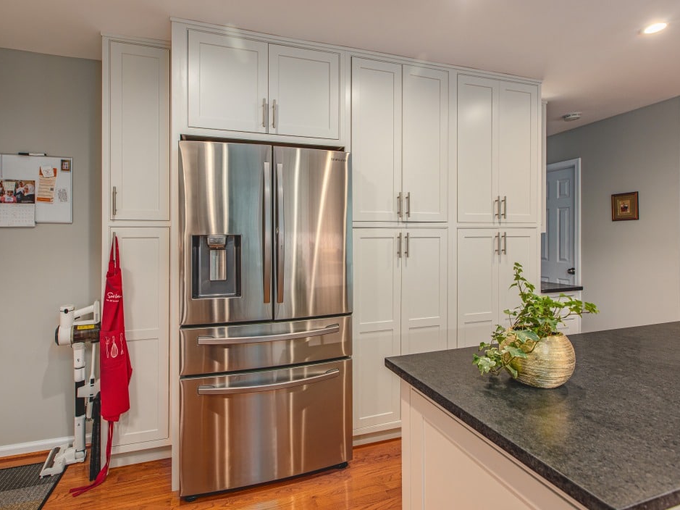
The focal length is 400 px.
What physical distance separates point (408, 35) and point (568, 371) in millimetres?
2039

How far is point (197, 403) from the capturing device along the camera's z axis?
2007mm

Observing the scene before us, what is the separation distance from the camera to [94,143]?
102 inches

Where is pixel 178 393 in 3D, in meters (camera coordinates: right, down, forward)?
(-0.82, 0.70, 2.02)

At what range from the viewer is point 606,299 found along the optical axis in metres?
3.86

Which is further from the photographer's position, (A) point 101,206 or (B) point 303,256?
(A) point 101,206

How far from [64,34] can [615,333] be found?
10.5 ft

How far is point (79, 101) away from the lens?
2.57 metres

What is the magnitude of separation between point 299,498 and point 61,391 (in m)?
1.69

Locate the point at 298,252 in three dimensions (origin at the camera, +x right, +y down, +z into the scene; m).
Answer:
(-0.22, -0.01, 2.15)

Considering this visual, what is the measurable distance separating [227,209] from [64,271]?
135 centimetres

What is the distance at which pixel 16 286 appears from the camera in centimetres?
247

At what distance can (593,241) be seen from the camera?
4.00 metres

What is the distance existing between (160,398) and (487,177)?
2606 mm

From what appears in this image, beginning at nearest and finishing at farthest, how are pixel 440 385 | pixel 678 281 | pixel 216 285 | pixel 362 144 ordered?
1. pixel 440 385
2. pixel 216 285
3. pixel 362 144
4. pixel 678 281

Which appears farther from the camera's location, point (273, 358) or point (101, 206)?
point (101, 206)

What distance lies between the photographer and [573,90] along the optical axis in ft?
10.5

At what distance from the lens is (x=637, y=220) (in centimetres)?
359

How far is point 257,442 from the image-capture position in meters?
2.09

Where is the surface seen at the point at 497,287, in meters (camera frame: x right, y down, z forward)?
(1.14, 0.24, 2.88)

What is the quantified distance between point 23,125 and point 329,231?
2.05 m

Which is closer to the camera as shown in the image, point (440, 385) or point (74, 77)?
point (440, 385)

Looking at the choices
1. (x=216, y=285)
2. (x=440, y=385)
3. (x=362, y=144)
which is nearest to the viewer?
(x=440, y=385)
